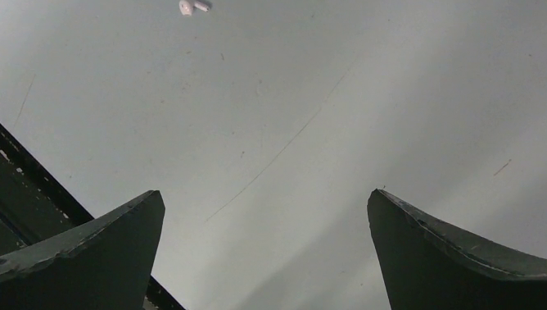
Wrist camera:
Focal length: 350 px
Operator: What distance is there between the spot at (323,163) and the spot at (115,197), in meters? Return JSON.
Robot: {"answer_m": 0.246}
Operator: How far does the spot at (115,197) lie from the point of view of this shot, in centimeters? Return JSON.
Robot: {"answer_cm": 41.2}
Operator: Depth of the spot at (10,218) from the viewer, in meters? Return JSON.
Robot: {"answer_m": 0.415}
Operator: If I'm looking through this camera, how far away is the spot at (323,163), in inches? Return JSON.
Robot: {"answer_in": 15.8}
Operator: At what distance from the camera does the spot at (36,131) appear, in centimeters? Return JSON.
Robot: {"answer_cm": 40.4}
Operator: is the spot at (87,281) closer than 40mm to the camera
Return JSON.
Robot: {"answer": false}
